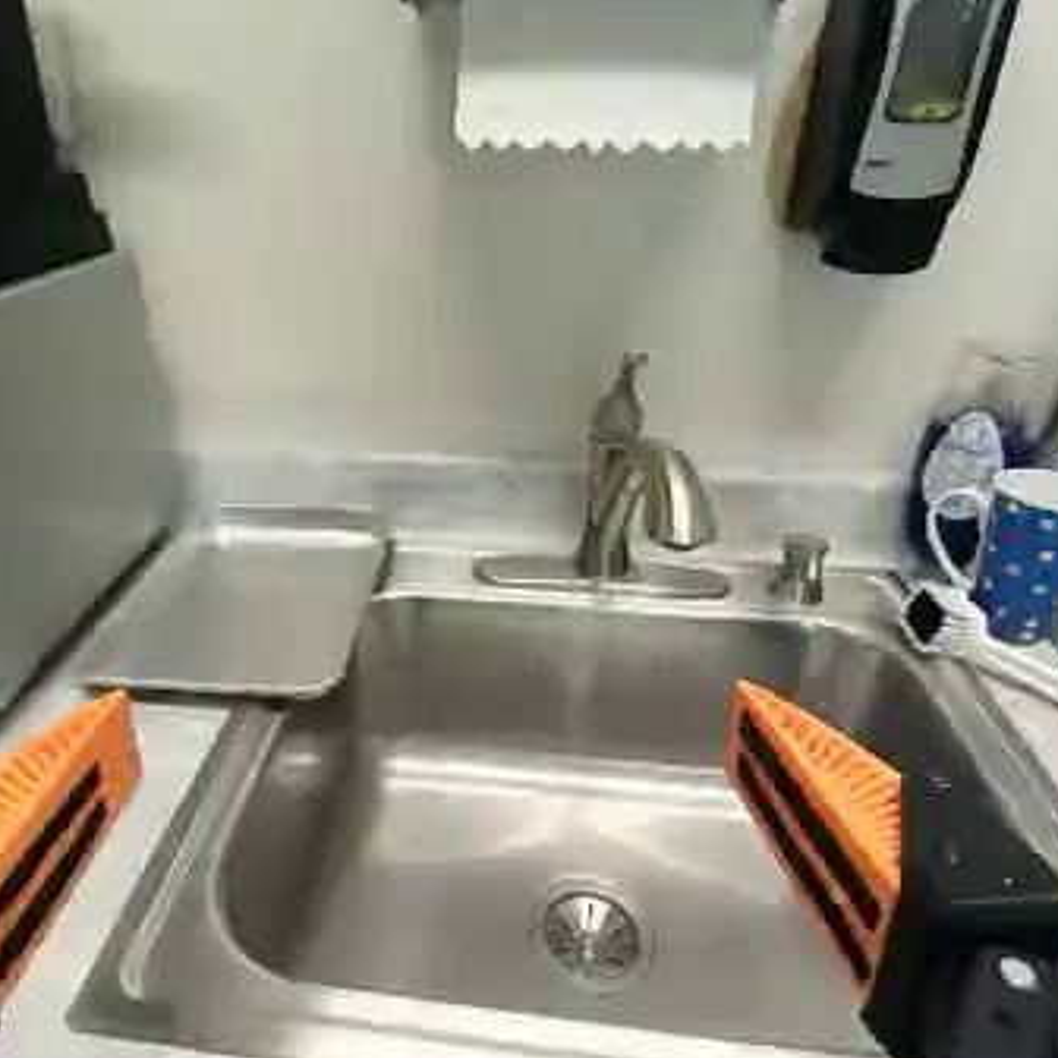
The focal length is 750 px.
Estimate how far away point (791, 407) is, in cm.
77.9
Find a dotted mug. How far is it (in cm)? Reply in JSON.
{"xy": [1050, 517], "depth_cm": 60.8}
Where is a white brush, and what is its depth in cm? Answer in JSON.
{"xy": [939, 618], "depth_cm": 64.3}
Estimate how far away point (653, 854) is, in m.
0.726
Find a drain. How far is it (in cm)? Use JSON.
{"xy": [590, 933], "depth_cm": 67.0}
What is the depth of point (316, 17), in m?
0.657
